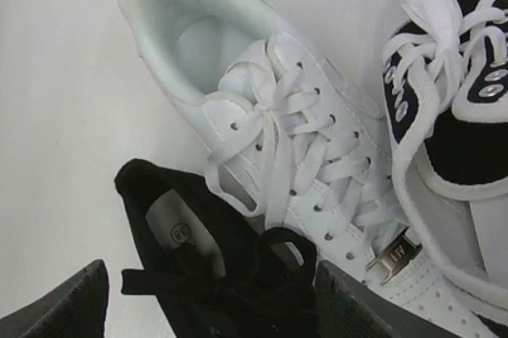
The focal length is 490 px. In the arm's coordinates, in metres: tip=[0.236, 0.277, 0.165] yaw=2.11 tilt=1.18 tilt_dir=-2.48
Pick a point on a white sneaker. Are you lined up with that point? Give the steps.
White sneaker: pixel (298, 136)
Spot straight below the gripper: (264, 303)
Gap right in the picture ~ 0.023 m
Gap up in the picture ~ 0.068 m
Picture right, in the arm's axes = (cos(yaw), sin(yaw)) = (cos(2.11), sin(2.11)) = (-0.513, 0.858)
Picture up, in the arm's axes = (-sin(yaw), cos(yaw)) = (-0.858, -0.513)
Move = gap right * picture right + gap up * picture up = 0.023 * (-0.513, 0.858) + 0.068 * (-0.858, -0.513) = (-0.070, -0.015) m
Target = tip + move = (0.236, 0.277) + (-0.070, -0.015) = (0.166, 0.262) m
Length of the move = sqrt((-0.070)**2 + (-0.015)**2) = 0.072 m
Lined up (within 0.02 m)? 0.072 >= 0.02, so no
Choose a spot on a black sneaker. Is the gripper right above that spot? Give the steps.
Black sneaker: pixel (238, 312)
Spot straight below the gripper: (264, 303)
Gap right in the picture ~ -0.014 m
Gap up in the picture ~ -0.002 m
Picture right, in the arm's axes = (cos(yaw), sin(yaw)) = (cos(2.11), sin(2.11)) = (-0.513, 0.858)
Picture up, in the arm's axes = (-sin(yaw), cos(yaw)) = (-0.858, -0.513)
Move = gap right * picture right + gap up * picture up = -0.014 * (-0.513, 0.858) + (-0.002) * (-0.858, -0.513) = (0.009, -0.011) m
Target = tip + move = (0.236, 0.277) + (0.009, -0.011) = (0.245, 0.266) m
Length of the move = sqrt(0.009**2 + (-0.011)**2) = 0.014 m
Lined up (within 0.02 m)? 0.014 < 0.02, so yes
